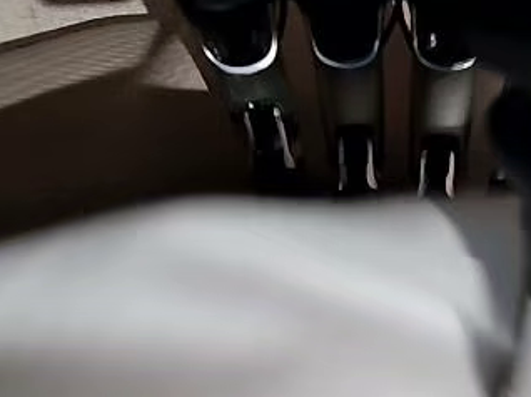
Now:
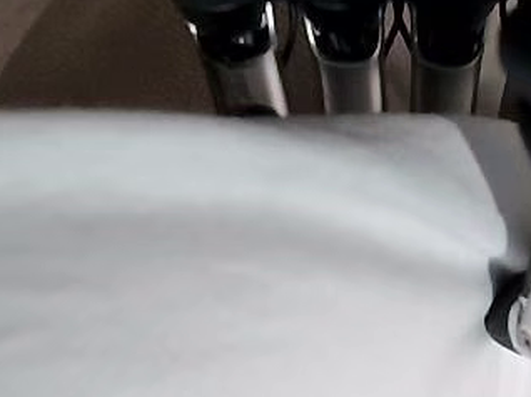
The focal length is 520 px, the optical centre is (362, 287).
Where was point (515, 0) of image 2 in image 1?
on the gripper
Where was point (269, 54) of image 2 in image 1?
on the gripper
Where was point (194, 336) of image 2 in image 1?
out of view
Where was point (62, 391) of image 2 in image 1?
out of view
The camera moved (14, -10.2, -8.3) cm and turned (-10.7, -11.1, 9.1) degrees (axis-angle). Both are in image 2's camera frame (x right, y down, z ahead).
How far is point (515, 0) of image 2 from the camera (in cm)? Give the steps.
Same point in image 1: it moves with the camera, so can't triangulate
Estimated depth ≈ 7.4 cm
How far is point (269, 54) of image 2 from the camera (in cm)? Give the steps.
Same point in image 1: it moves with the camera, so can't triangulate
Estimated depth ≈ 13.1 cm
